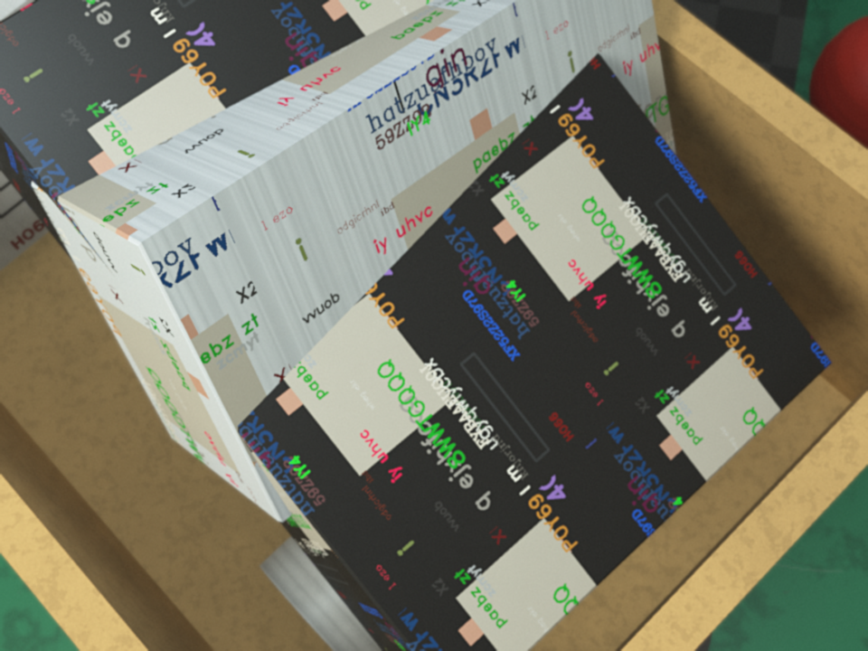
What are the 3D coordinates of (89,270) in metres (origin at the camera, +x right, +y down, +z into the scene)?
(-0.091, -0.014, 0.303)

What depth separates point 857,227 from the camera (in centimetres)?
35.1

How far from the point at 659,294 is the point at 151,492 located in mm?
216

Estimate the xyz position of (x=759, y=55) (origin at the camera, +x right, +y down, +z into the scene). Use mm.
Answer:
(140, -117, 495)

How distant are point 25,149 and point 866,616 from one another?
32.2cm

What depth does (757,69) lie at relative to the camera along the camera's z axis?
0.354 m

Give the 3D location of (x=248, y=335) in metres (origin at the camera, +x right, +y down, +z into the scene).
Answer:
(-0.046, 0.003, 0.282)

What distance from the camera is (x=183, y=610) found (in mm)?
419

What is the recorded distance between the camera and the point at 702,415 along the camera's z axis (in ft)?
1.063

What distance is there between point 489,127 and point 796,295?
0.156 meters

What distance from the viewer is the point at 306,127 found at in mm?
278

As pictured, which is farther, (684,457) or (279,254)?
(684,457)

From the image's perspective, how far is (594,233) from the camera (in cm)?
32.3

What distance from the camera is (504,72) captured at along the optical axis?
12.20 inches

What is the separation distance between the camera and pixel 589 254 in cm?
32.2

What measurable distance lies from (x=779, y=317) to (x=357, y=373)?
0.418ft

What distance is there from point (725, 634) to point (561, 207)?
0.600 ft

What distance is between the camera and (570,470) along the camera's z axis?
0.311m

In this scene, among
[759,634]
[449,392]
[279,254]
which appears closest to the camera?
[279,254]

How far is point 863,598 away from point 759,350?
0.447 feet

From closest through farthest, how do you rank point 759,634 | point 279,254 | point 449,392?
point 279,254 < point 449,392 < point 759,634

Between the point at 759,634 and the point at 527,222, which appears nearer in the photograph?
the point at 527,222

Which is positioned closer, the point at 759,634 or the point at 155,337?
the point at 155,337
